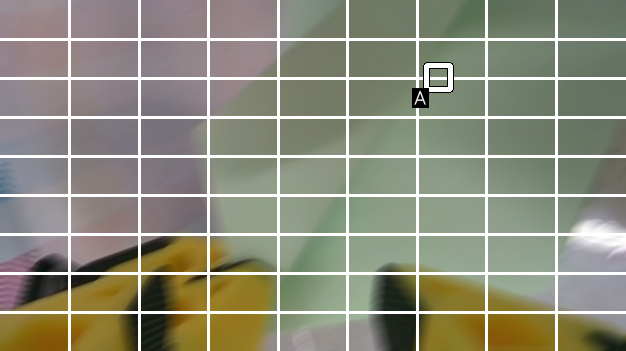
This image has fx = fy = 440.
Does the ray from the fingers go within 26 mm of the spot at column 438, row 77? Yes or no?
No
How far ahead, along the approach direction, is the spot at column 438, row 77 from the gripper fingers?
~40 mm
